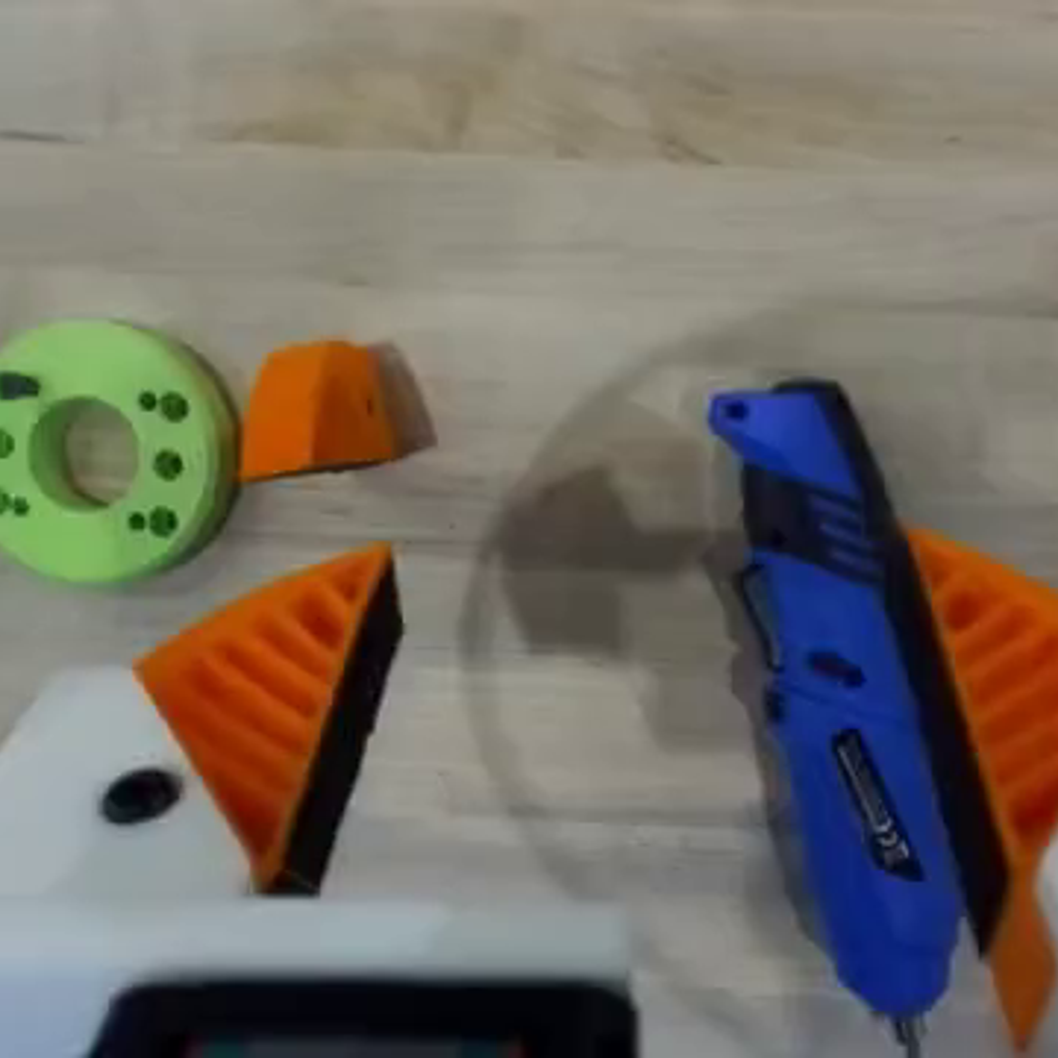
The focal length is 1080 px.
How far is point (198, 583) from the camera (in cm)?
37.7
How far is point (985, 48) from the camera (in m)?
0.350
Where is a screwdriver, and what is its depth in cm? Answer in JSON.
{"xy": [841, 706], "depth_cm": 32.7}
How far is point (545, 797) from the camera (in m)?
0.377
